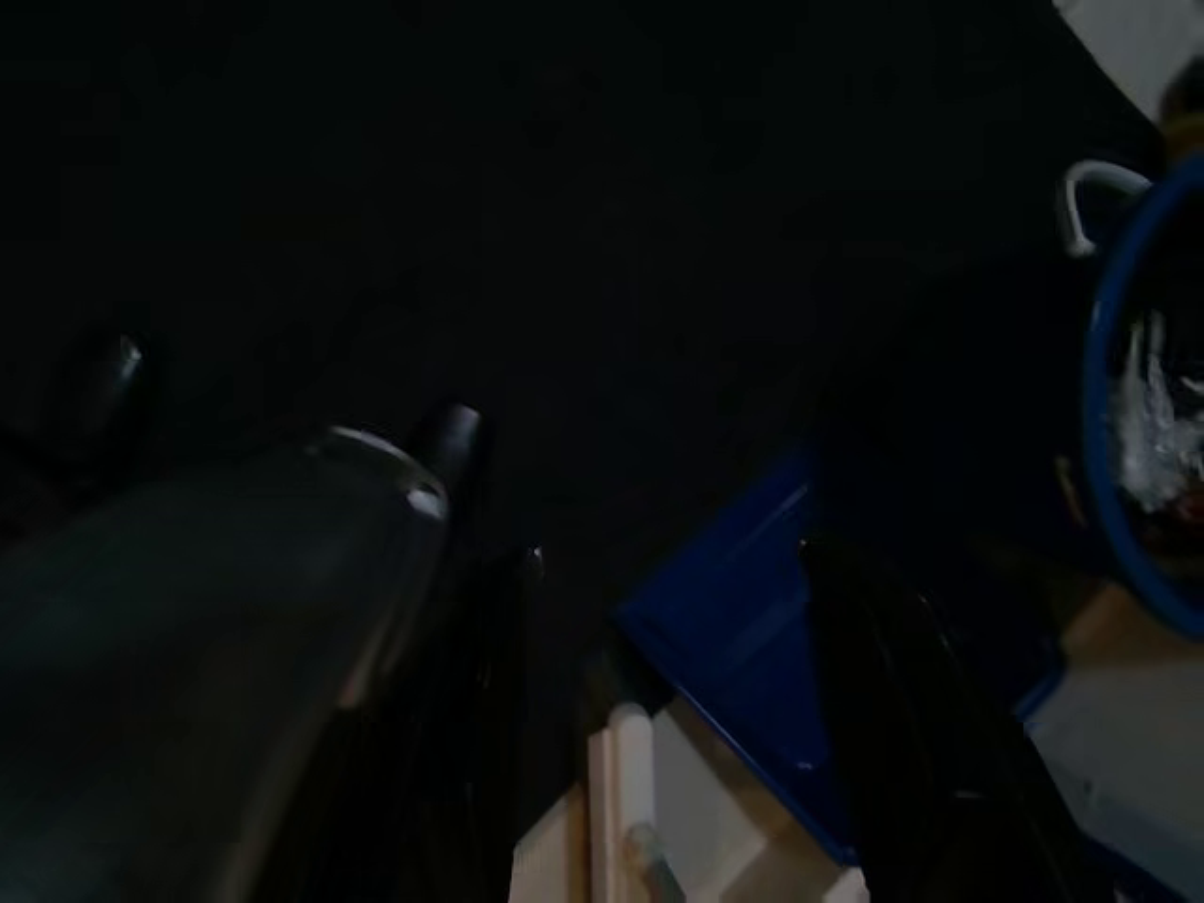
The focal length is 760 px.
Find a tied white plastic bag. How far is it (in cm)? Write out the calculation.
Pixel: (1159, 443)
Opposite edges: (1150, 315), (1165, 506)
Size in pixels = sqrt((1165 - 1150)^2 + (506 - 315)^2) = 192 px
Physical size: about 11.7 cm
Depth = focal length * physical size / size in pixels = 760 * 11.7 / 192 = 46.3 cm
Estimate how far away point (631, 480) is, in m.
0.647
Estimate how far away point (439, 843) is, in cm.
6.5
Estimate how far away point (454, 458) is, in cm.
61.4
